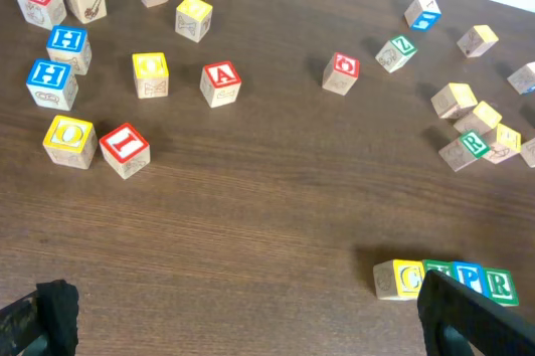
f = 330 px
* **approach-axis distance from fingertips to the yellow block @ (68, 132):** 7.2 in
* **lateral correction for the yellow block @ (68, 132):** left by 5.4 in
